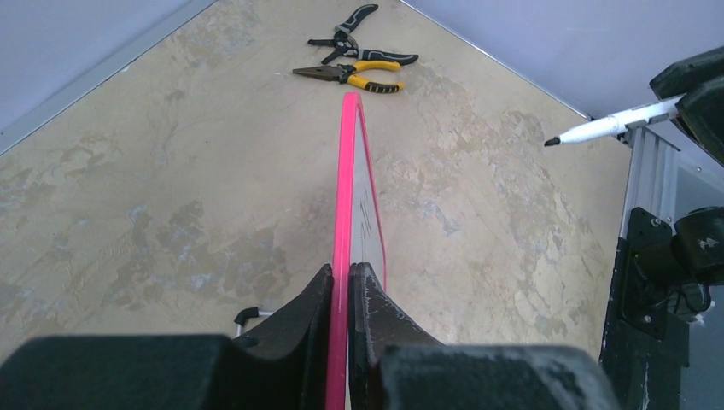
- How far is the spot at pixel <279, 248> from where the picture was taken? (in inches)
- 16.2 inches.
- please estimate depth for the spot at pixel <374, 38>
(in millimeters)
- 592 millimeters.
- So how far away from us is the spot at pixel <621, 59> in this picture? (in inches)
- 23.9 inches.
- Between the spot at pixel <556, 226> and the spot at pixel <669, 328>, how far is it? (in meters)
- 0.202 meters.
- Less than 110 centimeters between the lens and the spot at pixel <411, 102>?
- Yes.
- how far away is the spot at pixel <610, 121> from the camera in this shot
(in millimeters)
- 168 millimeters.
